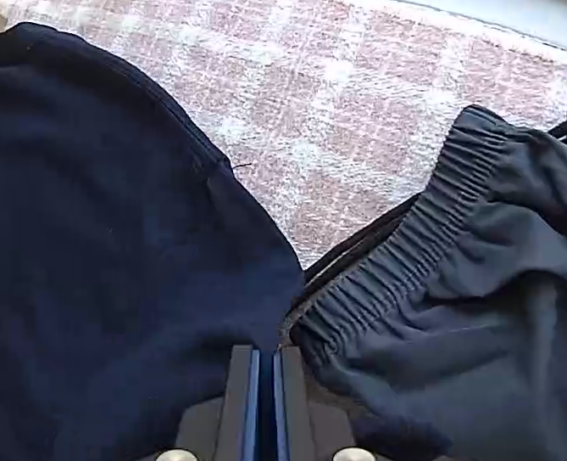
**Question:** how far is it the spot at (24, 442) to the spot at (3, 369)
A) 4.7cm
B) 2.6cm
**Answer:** A

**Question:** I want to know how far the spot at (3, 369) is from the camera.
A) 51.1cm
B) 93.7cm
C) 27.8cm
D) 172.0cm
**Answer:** C

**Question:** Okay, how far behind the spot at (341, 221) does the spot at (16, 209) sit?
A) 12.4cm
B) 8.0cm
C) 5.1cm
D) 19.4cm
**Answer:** C

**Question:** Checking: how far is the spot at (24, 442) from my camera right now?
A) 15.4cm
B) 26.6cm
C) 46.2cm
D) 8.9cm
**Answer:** B

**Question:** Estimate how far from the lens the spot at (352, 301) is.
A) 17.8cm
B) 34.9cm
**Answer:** A

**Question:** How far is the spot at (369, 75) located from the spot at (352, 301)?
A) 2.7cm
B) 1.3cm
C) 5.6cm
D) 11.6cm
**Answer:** D

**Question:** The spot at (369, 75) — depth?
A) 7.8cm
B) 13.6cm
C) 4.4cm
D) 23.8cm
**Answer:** D

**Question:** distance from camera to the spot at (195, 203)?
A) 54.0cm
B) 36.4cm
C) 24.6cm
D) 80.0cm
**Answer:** C

